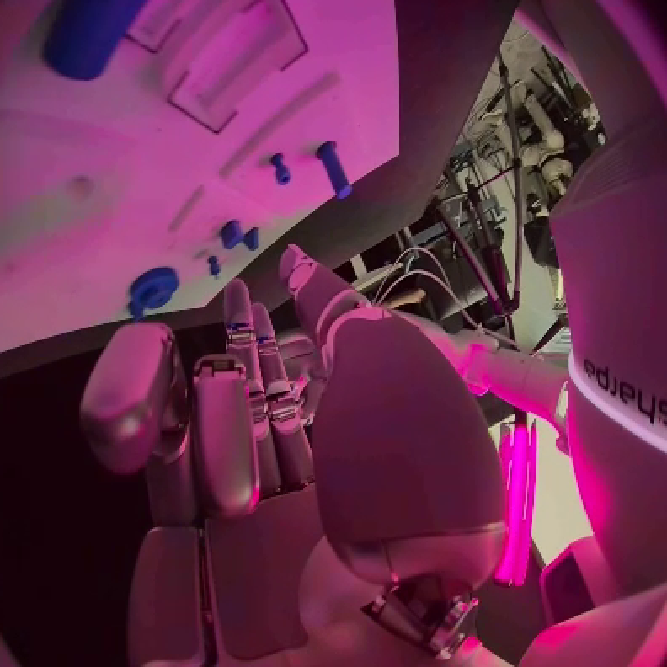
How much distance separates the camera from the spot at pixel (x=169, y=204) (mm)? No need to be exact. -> about 151 mm
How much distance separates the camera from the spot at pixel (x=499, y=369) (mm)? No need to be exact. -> about 412 mm
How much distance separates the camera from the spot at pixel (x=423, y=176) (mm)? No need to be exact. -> about 379 mm
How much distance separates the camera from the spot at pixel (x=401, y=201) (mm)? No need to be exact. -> about 459 mm
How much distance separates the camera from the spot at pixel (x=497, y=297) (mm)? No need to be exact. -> about 639 mm
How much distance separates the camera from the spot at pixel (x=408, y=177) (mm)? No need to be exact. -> about 358 mm
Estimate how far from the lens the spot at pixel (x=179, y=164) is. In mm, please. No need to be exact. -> about 126 mm
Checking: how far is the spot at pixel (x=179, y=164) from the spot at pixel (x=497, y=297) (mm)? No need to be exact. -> about 827 mm
